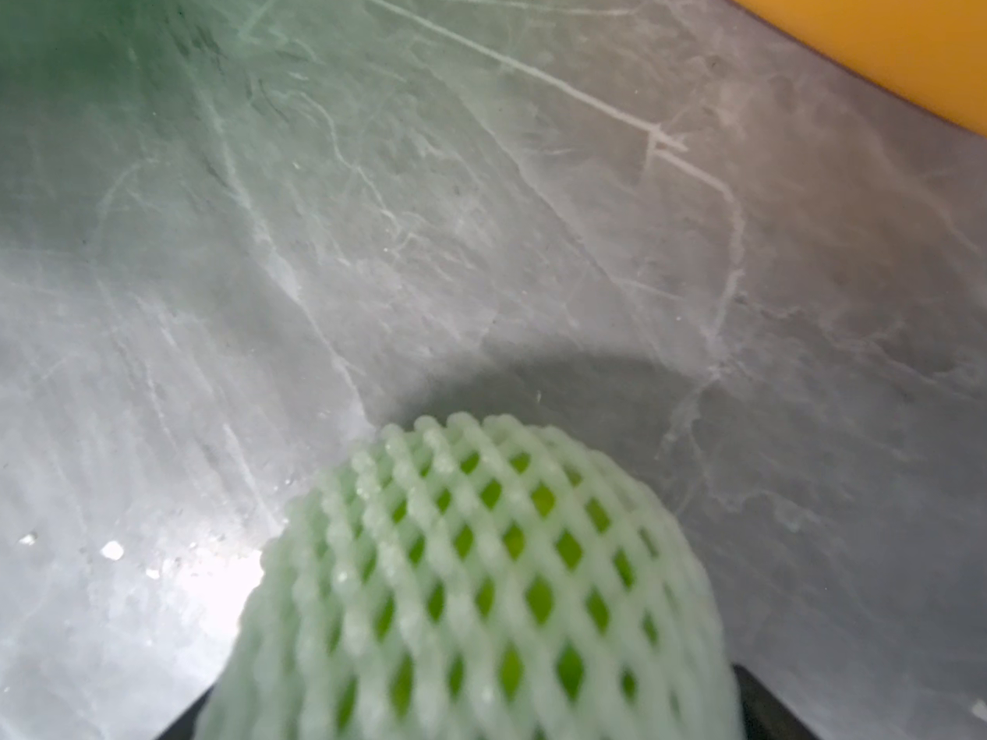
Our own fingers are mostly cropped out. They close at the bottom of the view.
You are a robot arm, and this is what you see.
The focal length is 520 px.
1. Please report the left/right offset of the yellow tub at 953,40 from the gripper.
0.088 m right.
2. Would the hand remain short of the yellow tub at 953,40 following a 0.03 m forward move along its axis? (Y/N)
Y.
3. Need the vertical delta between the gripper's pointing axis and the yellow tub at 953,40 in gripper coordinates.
0.100 m up.
